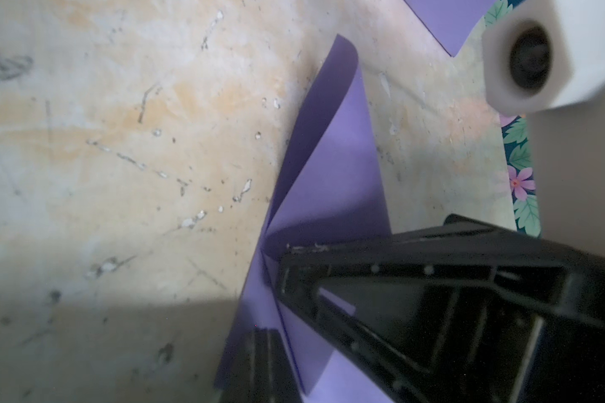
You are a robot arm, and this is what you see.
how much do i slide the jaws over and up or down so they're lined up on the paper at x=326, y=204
2 cm to the right; 3 cm up.
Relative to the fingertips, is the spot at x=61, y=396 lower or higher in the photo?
Lower.
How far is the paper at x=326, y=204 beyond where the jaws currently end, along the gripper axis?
3 cm.
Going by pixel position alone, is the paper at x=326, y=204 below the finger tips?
No.
